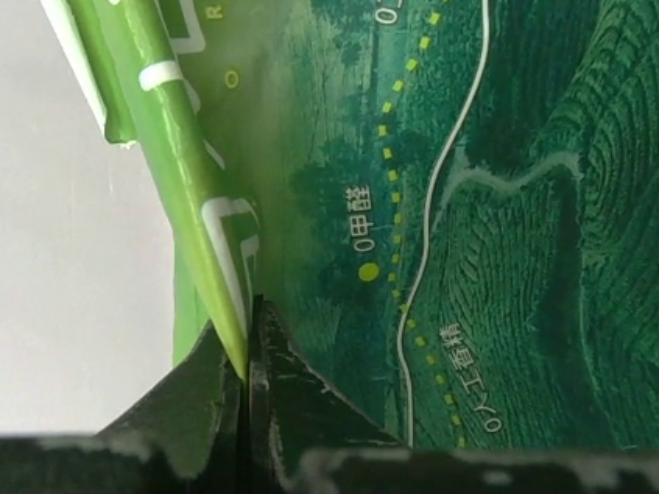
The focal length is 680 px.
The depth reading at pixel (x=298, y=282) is 14.2 cm.
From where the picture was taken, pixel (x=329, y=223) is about 14.3 cm away.
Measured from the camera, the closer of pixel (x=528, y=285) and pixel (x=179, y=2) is pixel (x=179, y=2).
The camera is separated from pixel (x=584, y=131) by 15.2 cm.
